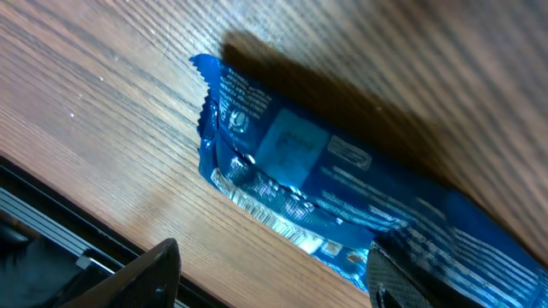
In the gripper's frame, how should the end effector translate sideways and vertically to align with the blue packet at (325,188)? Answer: 19 millimeters to the right / 20 millimeters up
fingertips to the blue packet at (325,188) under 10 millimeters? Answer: No
